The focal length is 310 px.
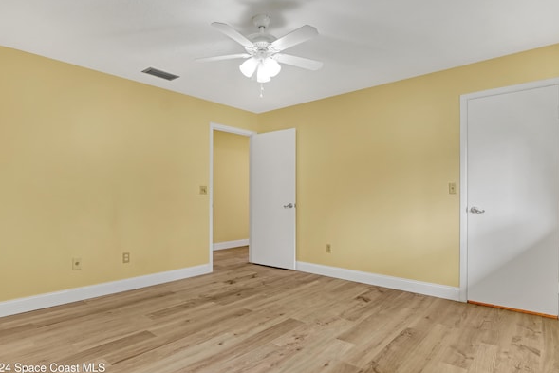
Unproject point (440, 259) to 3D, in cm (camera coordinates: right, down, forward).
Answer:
(177, 80, 343)

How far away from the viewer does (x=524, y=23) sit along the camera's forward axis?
248cm

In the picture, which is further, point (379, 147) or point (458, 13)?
point (379, 147)

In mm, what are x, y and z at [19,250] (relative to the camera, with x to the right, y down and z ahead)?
(-2446, 597, 2947)

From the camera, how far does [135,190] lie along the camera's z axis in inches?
148

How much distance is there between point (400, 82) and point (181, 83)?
8.77 ft

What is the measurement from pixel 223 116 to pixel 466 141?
323 cm

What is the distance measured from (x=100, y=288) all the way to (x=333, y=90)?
366 centimetres

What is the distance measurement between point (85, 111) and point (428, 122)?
12.4 feet

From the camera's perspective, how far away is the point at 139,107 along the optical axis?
383cm

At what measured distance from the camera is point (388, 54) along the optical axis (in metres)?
3.04

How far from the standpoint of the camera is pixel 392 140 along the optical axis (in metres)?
3.80

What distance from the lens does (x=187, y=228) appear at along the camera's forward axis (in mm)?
4265

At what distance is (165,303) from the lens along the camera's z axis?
3234 mm

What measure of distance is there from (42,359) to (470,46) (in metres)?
4.25

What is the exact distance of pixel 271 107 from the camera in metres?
4.95

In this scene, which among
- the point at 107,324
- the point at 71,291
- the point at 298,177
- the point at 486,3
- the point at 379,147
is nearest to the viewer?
the point at 486,3

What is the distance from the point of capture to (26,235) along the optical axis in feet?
9.79

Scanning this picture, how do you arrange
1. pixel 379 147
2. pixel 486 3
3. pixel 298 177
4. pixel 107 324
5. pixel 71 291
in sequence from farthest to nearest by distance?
pixel 298 177 → pixel 379 147 → pixel 71 291 → pixel 107 324 → pixel 486 3

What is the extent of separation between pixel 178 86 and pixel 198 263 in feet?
7.82

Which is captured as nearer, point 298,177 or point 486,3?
point 486,3

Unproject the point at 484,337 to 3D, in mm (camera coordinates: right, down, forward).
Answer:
(1620, 1192, 2477)

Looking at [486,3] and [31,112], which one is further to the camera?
[31,112]
